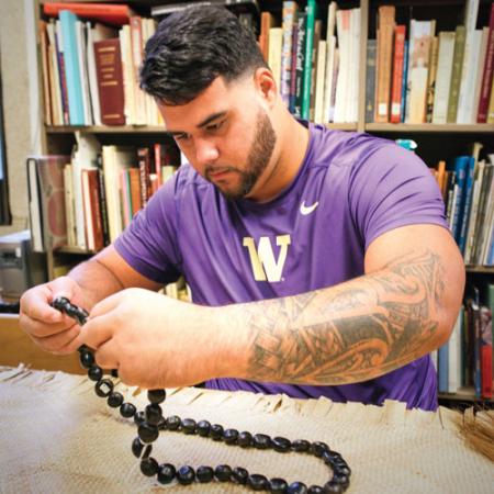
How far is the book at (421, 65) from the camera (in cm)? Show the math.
Edge pixels: (423, 20), (417, 124)
True size ≈ 32.3 cm
Size in the image = √((423 - 417)² + (124 - 20)²) = 104 px
Focal length ≈ 450 px
Depth = focal length · true size / size in the image = 450 · 32.3 / 104 = 139.8 cm
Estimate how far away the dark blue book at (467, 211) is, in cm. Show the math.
Edge pixels: (472, 156), (460, 250)
True size ≈ 30.1 cm
Size in the image = √((472 - 460)² + (250 - 156)²) = 95 px
Depth = focal length · true size / size in the image = 450 · 30.1 / 95 = 142.6 cm
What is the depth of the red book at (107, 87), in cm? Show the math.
Edge pixels: (106, 38), (114, 126)
True size ≈ 31.5 cm
Size in the image = √((114 - 106)² + (126 - 38)²) = 88 px
Depth = focal length · true size / size in the image = 450 · 31.5 / 88 = 161.1 cm
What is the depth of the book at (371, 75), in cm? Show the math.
Edge pixels: (371, 38), (369, 122)
True size ≈ 26.7 cm
Size in the image = √((371 - 369)² + (122 - 38)²) = 84 px
Depth = focal length · true size / size in the image = 450 · 26.7 / 84 = 143.0 cm
